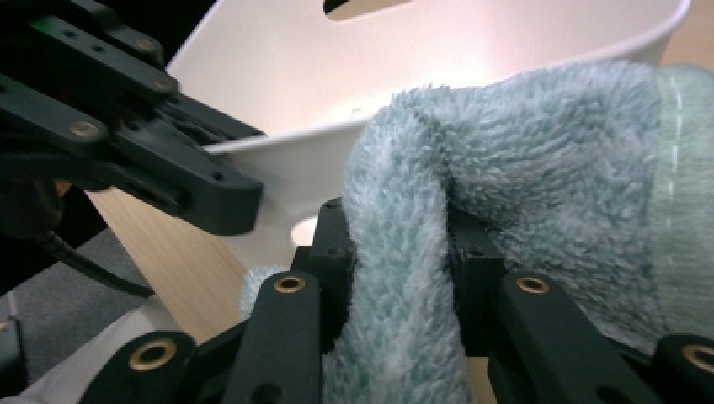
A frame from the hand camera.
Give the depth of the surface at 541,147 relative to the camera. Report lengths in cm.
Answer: 7.5
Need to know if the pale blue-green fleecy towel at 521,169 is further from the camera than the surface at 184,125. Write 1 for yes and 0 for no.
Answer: 0
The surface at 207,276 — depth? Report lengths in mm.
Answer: 275
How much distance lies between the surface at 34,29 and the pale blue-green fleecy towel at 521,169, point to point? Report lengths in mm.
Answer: 148
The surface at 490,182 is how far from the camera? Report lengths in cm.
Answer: 8.1
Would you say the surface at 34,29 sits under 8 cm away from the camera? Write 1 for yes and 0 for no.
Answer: 0
